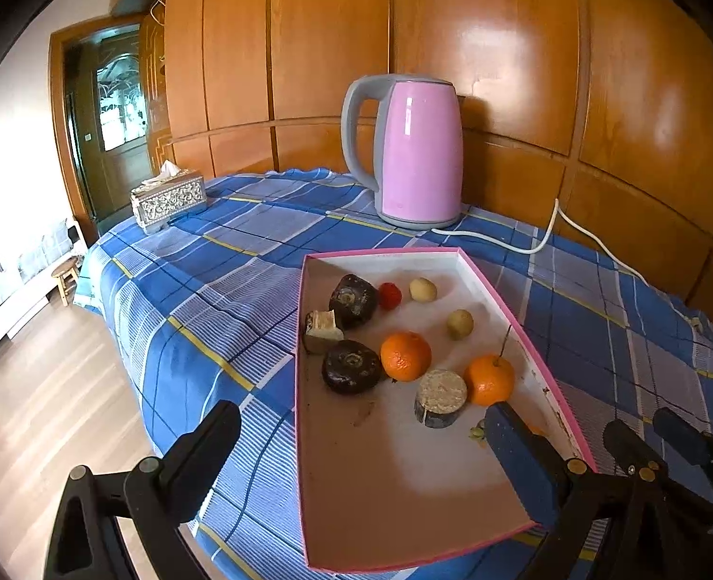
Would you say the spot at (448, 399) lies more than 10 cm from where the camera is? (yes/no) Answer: yes
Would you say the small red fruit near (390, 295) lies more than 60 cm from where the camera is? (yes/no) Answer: no
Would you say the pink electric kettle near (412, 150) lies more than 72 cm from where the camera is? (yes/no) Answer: no
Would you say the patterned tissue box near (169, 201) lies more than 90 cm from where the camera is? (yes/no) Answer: no
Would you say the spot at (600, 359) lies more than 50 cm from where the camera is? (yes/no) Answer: no
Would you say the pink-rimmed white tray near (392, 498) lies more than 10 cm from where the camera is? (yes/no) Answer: yes
